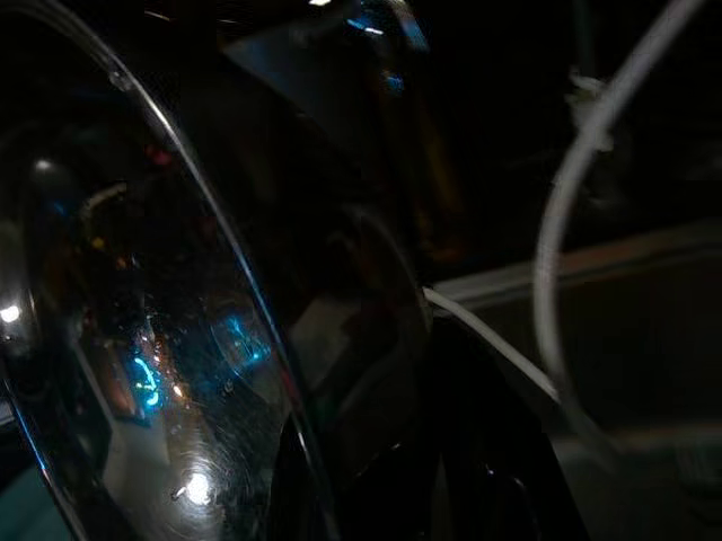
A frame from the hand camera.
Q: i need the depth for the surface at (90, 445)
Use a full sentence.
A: The surface at (90, 445) sits 16.9cm from the camera.
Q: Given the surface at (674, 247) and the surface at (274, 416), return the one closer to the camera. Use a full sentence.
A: Comparing how far the surface at (674, 247) and the surface at (274, 416) are from the camera, the nearer is the surface at (274, 416).
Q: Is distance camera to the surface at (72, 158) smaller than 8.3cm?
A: nope
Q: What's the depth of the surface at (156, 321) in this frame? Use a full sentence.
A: Looking through the camera, the surface at (156, 321) is about 16.3cm away.
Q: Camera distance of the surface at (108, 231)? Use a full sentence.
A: From the lens, the surface at (108, 231) is about 15.4cm away.
